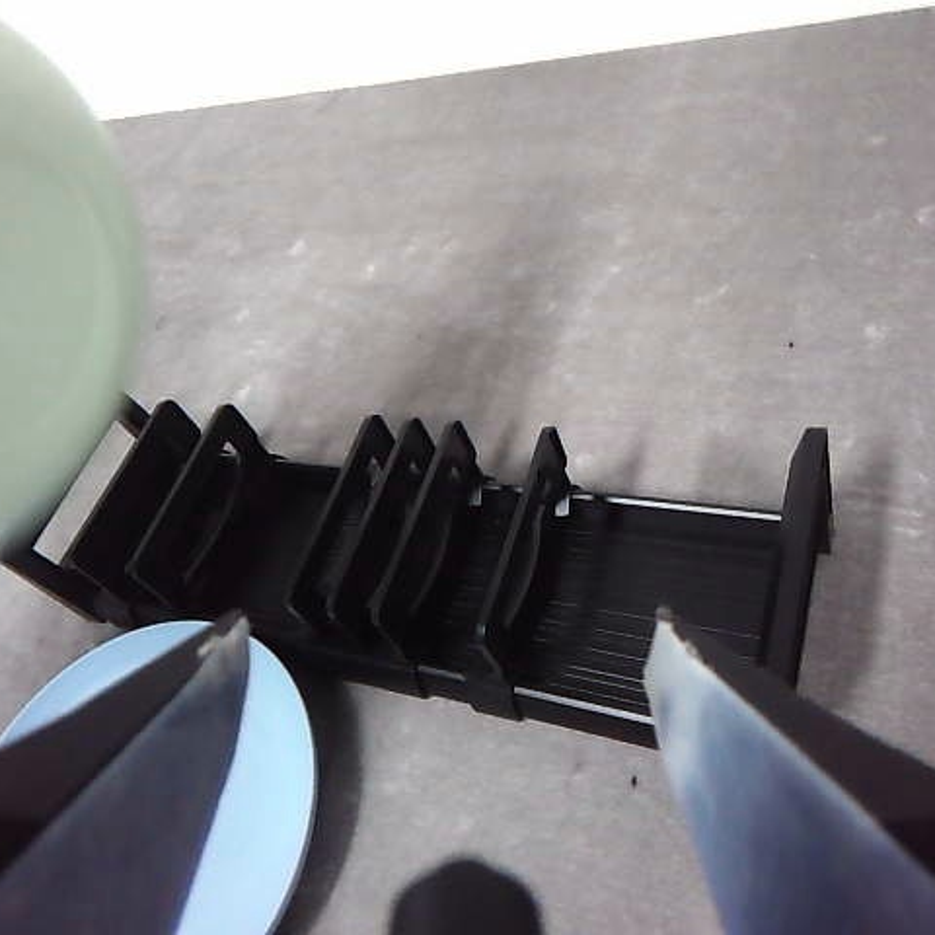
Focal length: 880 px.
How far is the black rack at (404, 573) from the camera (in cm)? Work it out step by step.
Real size ≈ 12.7 cm
Edges: (406, 691), (417, 421)
Size in the image = √((417 - 406)² + (691 - 421)²) = 270 px
Distance = focal length · real size / size in the image = 880 · 12.7 / 270 = 41.4 cm
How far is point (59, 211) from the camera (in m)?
0.334
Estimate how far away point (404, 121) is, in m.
0.710
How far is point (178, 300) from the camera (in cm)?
67.8
